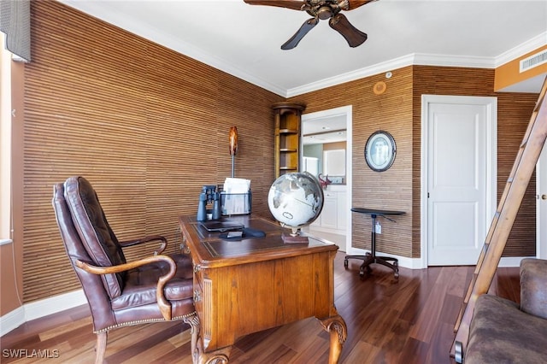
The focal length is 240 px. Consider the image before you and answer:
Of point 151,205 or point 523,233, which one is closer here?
point 151,205

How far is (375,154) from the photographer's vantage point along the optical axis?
3412mm

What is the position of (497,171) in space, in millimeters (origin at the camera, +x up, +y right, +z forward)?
(141, 2952, 3172)

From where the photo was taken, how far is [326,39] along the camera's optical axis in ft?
8.95

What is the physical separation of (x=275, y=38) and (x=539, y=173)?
145 inches

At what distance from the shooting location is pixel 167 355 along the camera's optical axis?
1.55 m

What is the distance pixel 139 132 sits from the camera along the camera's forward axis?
2.48m

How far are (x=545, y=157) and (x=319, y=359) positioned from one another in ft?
12.3

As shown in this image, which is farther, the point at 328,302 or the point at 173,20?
the point at 173,20

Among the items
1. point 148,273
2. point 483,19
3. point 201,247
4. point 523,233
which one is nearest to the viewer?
point 201,247

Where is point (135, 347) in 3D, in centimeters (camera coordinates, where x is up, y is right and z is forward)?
(-112, -93, 163)

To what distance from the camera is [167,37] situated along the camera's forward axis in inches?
104

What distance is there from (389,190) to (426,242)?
0.81 m

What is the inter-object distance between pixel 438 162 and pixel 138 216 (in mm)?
3704

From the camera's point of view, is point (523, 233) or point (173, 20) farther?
point (523, 233)

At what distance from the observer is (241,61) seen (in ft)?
10.6

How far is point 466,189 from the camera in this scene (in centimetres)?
320

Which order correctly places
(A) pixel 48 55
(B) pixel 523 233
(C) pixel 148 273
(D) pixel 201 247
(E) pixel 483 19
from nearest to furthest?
(D) pixel 201 247, (C) pixel 148 273, (A) pixel 48 55, (E) pixel 483 19, (B) pixel 523 233

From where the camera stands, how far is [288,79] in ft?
12.8

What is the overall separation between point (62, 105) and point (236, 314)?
2252mm

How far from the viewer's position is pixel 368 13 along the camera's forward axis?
89.7 inches

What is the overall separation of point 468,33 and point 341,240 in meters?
3.50

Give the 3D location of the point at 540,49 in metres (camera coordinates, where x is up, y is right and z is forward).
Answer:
(1.47, 2.95, 2.66)
